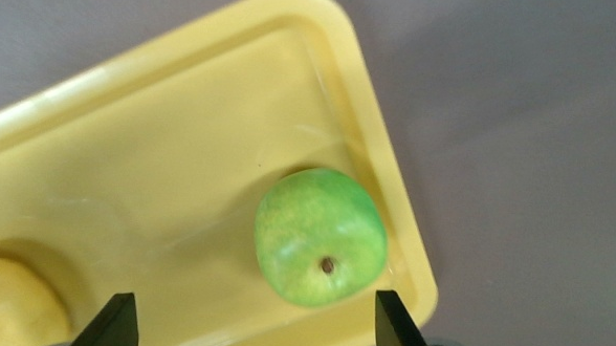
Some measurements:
How far does the arm still need to advance before the fingertips are even with the small round green apple at (321, 237) in cm? A rough figure will do.
6 cm
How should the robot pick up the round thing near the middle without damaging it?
Grip its sides gently.
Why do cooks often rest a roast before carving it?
So it keeps more of its juices
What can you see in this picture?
A green apple and part of a rounded yellow object sit in a yellow tray on a grey surface, with two dark gripper tips at the bottom edge.
In the photo, does the small round green apple at (321, 237) appear to the left of the hand? Reply YES or NO.
NO
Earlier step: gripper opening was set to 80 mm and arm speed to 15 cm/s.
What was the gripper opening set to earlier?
80 mm
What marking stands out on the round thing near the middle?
A small dark brown spot
